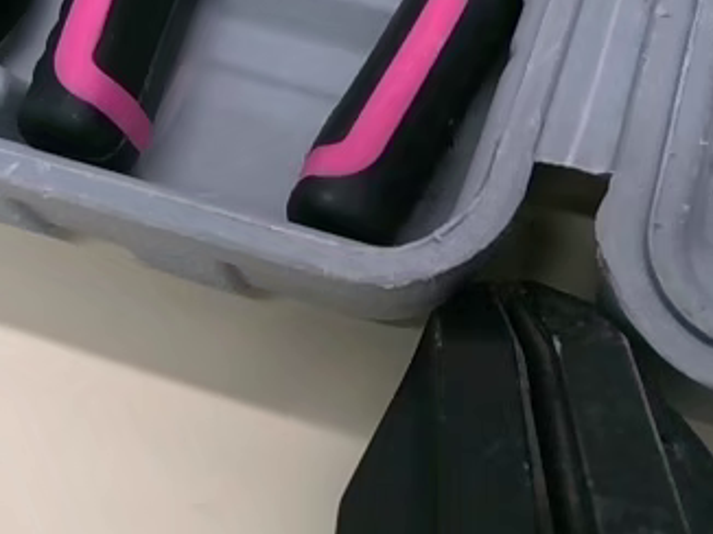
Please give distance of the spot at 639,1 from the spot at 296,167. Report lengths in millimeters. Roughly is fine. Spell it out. forty-four millimetres
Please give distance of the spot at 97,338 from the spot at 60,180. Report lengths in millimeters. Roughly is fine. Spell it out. twenty-five millimetres
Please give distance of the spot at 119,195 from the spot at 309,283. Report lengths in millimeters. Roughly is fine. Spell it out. twenty millimetres
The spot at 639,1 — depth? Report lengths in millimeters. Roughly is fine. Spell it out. eighty-eight millimetres
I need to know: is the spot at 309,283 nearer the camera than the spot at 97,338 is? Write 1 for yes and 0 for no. 1
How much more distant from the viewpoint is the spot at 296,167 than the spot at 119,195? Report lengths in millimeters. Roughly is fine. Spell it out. twenty millimetres
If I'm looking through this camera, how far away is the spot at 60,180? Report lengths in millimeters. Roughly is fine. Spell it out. eighty-five millimetres
